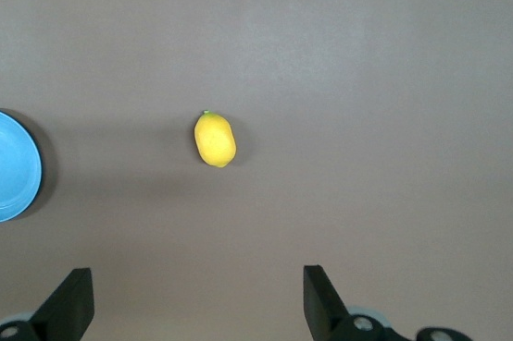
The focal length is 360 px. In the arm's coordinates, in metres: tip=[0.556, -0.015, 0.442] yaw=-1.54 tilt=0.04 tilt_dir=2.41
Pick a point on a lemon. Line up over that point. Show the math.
Lemon: pixel (215, 140)
Spot straight below the gripper: (219, 143)
Error right in the image: about -0.007 m
Error up in the image: about 0.005 m
Image right, in the arm's axes = (cos(yaw), sin(yaw)) = (cos(-1.54), sin(-1.54)) = (0.031, -1.000)
Image up, in the arm's axes = (-sin(yaw), cos(yaw)) = (1.000, 0.031)
Move = error right * image right + error up * image up = -0.007 * (0.031, -1.000) + 0.005 * (1.000, 0.031) = (0.005, 0.007) m
New position = tip + move = (0.556, -0.015) + (0.005, 0.007) = (0.561, -0.008) m
Length of the move = sqrt(0.005^2 + 0.007^2) = 0.009 m
Lined up already (within 0.02 m)? 0.009 < 0.02, so yes
